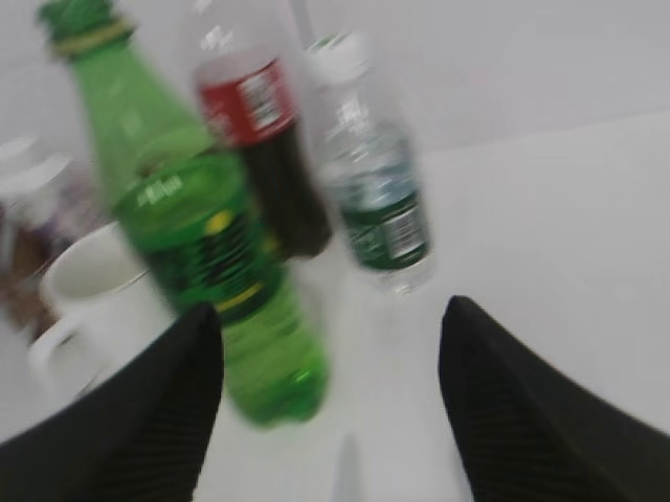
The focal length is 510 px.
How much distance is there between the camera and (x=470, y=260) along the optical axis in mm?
330

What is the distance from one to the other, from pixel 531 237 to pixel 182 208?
23.2 cm

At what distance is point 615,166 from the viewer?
1.207ft

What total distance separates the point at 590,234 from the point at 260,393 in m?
0.221

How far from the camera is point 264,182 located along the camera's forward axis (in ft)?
1.112

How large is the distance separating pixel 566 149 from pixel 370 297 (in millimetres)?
201

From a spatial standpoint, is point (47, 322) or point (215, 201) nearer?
point (215, 201)

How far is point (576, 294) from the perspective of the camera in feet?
0.951

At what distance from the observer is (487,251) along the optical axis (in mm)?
333

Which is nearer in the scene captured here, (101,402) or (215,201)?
(101,402)

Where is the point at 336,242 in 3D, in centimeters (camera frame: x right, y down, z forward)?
(-0.1, 0.8, 38.0)

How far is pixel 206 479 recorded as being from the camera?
25.9cm

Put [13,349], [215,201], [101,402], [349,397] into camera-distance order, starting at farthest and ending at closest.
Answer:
1. [13,349]
2. [349,397]
3. [215,201]
4. [101,402]

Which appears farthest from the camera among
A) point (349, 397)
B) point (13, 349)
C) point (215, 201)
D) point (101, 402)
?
point (13, 349)

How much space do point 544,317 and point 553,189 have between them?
11.8cm

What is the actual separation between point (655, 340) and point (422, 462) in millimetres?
131

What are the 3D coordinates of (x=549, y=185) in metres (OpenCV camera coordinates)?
(0.151, -0.033, 0.369)

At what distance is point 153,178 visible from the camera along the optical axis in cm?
18.7

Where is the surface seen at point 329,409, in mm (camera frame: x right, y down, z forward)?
(-4, 94, 273)

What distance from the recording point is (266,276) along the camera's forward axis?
0.224 meters

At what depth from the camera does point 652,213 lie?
0.322m

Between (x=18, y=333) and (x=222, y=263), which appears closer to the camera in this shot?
(x=222, y=263)

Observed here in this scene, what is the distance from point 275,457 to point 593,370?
16.2 centimetres
